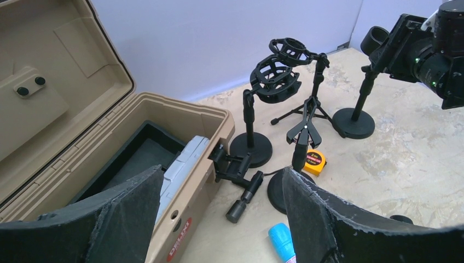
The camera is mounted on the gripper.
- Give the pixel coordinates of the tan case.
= 65,109
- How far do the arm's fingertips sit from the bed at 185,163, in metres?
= not in frame
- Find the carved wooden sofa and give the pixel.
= not in this picture
